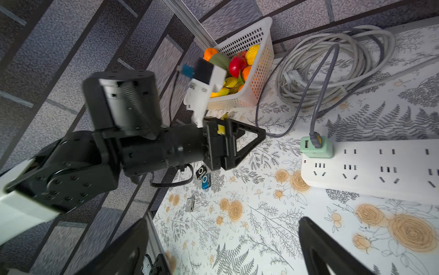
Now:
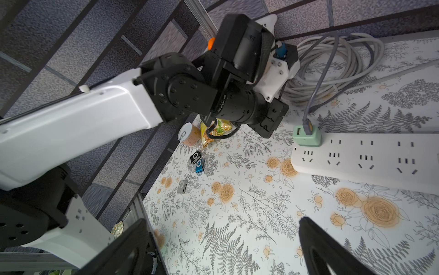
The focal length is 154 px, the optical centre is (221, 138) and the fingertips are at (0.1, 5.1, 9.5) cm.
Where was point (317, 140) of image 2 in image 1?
[328, 151]
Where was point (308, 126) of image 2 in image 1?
[316, 140]
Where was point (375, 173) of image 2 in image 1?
[402, 187]
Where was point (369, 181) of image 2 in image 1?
[395, 196]
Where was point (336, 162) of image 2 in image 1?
[353, 176]
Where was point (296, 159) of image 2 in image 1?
[307, 173]
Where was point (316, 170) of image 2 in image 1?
[330, 185]
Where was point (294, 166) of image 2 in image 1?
[305, 180]
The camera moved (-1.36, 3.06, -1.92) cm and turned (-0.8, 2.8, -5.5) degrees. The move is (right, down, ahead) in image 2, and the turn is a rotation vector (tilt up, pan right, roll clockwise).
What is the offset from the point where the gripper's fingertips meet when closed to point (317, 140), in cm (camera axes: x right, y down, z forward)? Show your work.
In image 1: (328, 151)
Lens distortion: small
Corrected for the turn = (328, 151) rotated by (0.8, -2.8, 5.5) degrees = (316, 158)
Disparity in y = 158 - 140 = 18 px
Pixels from centre = 158 - 138 = 20 px
Depth = (focal length * move down - pixels from centre * move ahead) / disparity = (154 * 3.06 - 20 * (-1.92)) / 18 = (471.24 - (-38.4)) / 18 = 509.64 / 18 = 28.3 cm
Right of the camera ≈ 17.7 cm
Down from the camera ≈ 0.2 cm
From the fingertips = (right, down, depth) - fingertips = (17.7, 0.2, 28.3) - (0.1, 5.1, 9.5) = (17.6, -4.9, 18.8) cm
Would closing now pinch that exact spot? no
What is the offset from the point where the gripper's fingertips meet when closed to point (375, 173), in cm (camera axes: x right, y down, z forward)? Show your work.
In image 1: (402, 187)
Lens distortion: small
Corrected for the turn = (402, 187) rotated by (0.8, -2.8, 5.5) degrees = (379, 198)
Disparity in y = 198 - 173 = 25 px
Pixels from centre = 198 - 138 = 60 px
Depth = (focal length * move down - pixels from centre * move ahead) / disparity = (154 * 3.06 - 60 * (-1.92)) / 25 = (471.24 - (-115.2)) / 25 = 586.44 / 25 = 23.5 cm
Right of the camera ≈ 23.6 cm
Down from the camera ≈ 4.9 cm
From the fingertips = (right, down, depth) - fingertips = (23.6, 4.9, 23.5) - (0.1, 5.1, 9.5) = (23.5, -0.2, 14.0) cm
Would closing now pinch that exact spot? no
